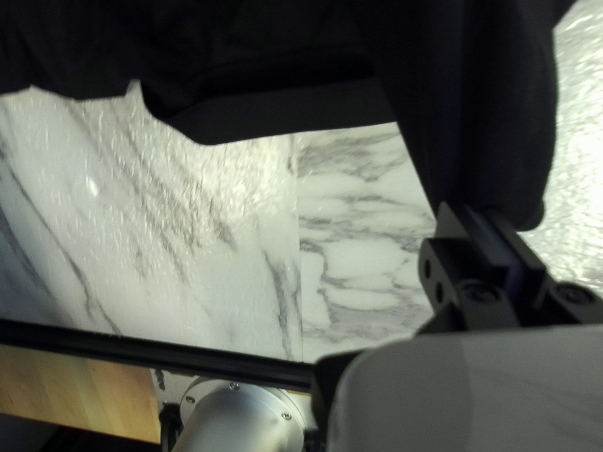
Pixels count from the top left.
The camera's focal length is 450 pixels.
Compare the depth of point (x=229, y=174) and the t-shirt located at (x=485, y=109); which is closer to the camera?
t-shirt located at (x=485, y=109)
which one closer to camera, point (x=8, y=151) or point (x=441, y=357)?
point (x=441, y=357)
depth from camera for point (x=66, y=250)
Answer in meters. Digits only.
0.395
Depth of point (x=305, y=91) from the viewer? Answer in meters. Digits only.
0.276
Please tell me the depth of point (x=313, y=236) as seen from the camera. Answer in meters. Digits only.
0.337
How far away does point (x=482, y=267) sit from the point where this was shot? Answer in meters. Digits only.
0.120
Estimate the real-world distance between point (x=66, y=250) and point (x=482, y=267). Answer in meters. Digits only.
0.377
